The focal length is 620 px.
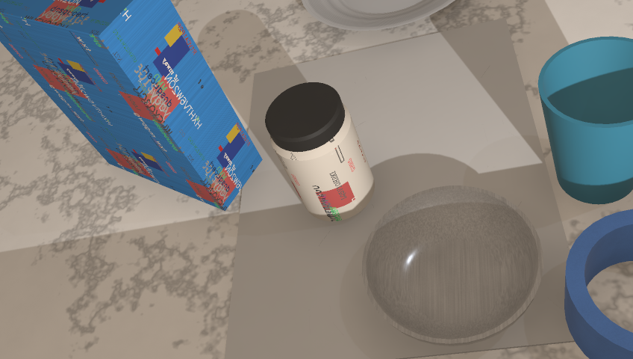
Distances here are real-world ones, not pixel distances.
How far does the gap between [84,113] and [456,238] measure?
1.103 feet

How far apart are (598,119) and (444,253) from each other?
0.501ft

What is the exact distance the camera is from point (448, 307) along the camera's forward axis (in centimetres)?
43.8

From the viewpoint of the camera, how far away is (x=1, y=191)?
2.201ft

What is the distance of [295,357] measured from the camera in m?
0.453

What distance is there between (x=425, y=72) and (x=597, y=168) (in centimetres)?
21.3

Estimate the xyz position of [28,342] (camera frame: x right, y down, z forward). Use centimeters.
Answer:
(-24.8, 14.1, 53.6)

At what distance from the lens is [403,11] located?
637 millimetres

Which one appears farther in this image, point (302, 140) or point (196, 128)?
point (196, 128)

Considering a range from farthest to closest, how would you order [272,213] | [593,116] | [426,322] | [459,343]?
[272,213]
[593,116]
[426,322]
[459,343]

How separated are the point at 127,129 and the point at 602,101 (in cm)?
37.3

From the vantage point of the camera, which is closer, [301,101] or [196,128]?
[301,101]

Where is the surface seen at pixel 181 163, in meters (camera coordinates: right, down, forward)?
(-0.112, -0.013, 0.515)

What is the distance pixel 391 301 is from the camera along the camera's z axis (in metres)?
0.441

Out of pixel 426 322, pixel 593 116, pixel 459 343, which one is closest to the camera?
pixel 459 343

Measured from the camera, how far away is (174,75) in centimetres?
46.3

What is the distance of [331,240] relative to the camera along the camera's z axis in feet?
1.657

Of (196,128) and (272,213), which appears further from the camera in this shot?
(272,213)

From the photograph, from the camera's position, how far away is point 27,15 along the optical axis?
447 millimetres

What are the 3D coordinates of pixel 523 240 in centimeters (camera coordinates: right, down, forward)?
(14.4, 4.2, 43.1)

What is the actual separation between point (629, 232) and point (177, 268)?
13.87 inches

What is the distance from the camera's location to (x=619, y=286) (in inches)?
16.42

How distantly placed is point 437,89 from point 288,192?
0.166 metres
